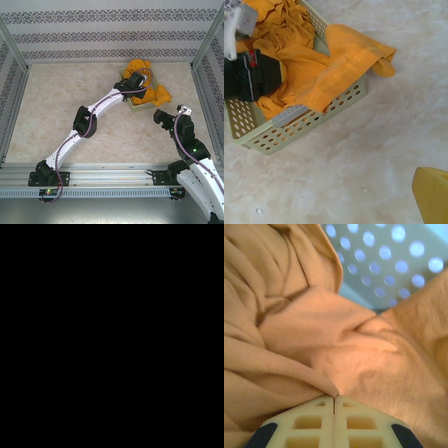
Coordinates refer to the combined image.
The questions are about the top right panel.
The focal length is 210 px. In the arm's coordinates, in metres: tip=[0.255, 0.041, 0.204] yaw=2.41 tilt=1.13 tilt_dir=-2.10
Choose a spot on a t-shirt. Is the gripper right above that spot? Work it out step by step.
T-shirt: at (299, 59)
Where the gripper would land: (377, 221)
Gap right in the image ≈ -0.079 m
Gap up in the image ≈ 0.248 m
Image right, in the arm's axes = (cos(yaw), sin(yaw)) = (cos(2.41), sin(2.41)) = (-0.744, 0.668)
Image up, in the arm's axes = (-sin(yaw), cos(yaw)) = (-0.668, -0.744)
Move = gap right · image right + gap up · image up = -0.079 · (-0.744, 0.668) + 0.248 · (-0.668, -0.744) = (-0.107, -0.237) m
Target = tip + move = (0.255, 0.041) + (-0.107, -0.237) = (0.148, -0.196) m
Distance to move = √((-0.107)² + (-0.237)²) = 0.260 m
Lined up (within 0.02 m)? 0.260 ≥ 0.02, so no
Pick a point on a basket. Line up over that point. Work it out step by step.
Basket: at (299, 128)
Where the gripper would land: (377, 221)
Gap right in the image ≈ -0.089 m
Gap up in the image ≈ 0.126 m
Image right, in the arm's axes = (cos(yaw), sin(yaw)) = (cos(2.41), sin(2.41)) = (-0.744, 0.668)
Image up, in the arm's axes = (-sin(yaw), cos(yaw)) = (-0.668, -0.744)
Move = gap right · image right + gap up · image up = -0.089 · (-0.744, 0.668) + 0.126 · (-0.668, -0.744) = (-0.018, -0.153) m
Target = tip + move = (0.255, 0.041) + (-0.018, -0.153) = (0.237, -0.112) m
Distance to move = √((-0.018)² + (-0.153)²) = 0.154 m
Lined up before the move (within 0.02 m)? 0.154 ≥ 0.02, so no
